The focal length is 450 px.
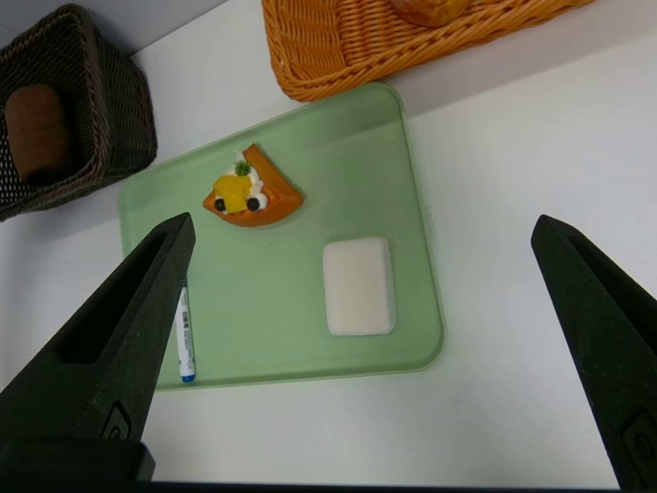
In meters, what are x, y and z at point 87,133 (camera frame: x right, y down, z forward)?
(-0.328, -0.154, 0.599)

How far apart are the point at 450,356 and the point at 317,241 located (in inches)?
6.51

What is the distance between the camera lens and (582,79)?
35.0 centimetres

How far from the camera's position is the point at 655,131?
0.326 m

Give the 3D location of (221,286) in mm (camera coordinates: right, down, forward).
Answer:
(-120, 45, 496)

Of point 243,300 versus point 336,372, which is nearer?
point 336,372

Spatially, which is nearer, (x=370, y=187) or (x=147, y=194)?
(x=370, y=187)

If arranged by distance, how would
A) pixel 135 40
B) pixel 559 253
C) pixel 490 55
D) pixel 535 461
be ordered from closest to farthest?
pixel 559 253 < pixel 535 461 < pixel 490 55 < pixel 135 40

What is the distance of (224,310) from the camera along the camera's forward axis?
19.33 inches

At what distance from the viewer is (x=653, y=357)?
73 mm

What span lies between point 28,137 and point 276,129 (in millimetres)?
328

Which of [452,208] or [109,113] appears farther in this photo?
[109,113]

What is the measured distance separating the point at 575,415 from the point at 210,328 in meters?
0.362

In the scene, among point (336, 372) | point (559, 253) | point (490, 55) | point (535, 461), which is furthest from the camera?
point (336, 372)

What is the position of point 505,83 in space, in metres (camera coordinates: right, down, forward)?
(0.149, -0.138, 0.376)

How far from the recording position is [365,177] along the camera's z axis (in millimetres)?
425

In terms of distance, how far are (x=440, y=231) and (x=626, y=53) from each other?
19.3 centimetres

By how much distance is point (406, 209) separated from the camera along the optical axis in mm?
405

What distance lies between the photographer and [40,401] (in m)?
0.065

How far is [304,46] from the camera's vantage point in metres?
0.392

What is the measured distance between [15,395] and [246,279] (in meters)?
0.417

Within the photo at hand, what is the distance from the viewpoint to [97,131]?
45.3 cm

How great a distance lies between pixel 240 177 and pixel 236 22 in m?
0.210
